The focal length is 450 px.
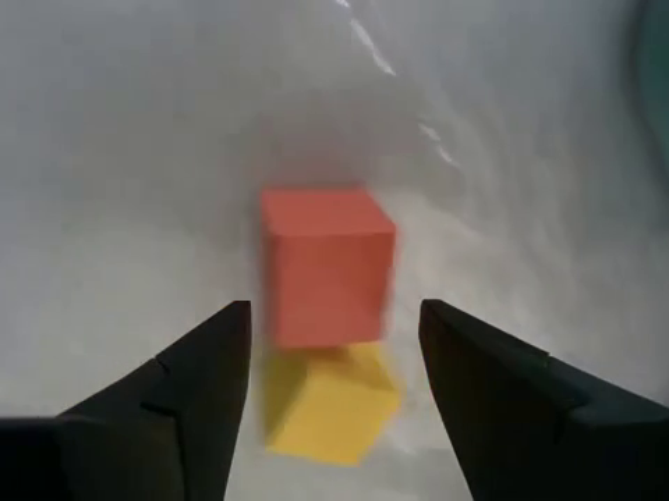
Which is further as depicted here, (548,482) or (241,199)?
(241,199)

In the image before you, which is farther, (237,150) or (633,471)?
(237,150)

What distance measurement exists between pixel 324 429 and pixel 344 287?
1.54 inches

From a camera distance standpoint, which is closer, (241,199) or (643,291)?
(241,199)

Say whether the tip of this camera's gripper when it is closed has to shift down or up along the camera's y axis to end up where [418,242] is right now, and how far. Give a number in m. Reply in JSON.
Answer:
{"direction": "up", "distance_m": 0.020}

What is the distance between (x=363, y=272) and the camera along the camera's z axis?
0.102 meters

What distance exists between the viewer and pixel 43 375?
0.125 metres

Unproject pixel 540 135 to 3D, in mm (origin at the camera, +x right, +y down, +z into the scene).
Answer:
(54, -30, 123)

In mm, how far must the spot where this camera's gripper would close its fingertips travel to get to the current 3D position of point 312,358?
13

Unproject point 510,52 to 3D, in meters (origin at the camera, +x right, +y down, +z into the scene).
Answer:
(0.042, -0.048, 0.112)

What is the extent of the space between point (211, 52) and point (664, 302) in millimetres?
162

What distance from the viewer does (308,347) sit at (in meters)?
0.117

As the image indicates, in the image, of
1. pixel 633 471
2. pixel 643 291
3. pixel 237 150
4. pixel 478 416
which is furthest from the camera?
pixel 643 291

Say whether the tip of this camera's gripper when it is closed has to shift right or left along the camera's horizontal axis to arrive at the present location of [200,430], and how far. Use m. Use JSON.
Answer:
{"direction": "left", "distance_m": 0.023}

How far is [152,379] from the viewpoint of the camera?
0.219ft

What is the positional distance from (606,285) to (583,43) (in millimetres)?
76

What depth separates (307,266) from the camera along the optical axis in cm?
9.9

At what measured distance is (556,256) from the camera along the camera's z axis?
0.141 m

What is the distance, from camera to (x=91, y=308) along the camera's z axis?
4.68 inches

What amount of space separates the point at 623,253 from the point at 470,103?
0.074 metres

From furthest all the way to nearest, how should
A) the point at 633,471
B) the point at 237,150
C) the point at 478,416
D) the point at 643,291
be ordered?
1. the point at 643,291
2. the point at 237,150
3. the point at 478,416
4. the point at 633,471

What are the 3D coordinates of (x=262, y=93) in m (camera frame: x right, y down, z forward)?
(-0.017, -0.037, 0.105)

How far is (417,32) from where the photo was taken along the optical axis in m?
0.106

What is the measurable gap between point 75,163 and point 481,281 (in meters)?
0.115

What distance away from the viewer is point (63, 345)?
0.122 metres

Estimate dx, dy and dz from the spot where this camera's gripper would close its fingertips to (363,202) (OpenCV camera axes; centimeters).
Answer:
(0.4, -3.0, 0.5)

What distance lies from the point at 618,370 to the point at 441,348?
0.109m
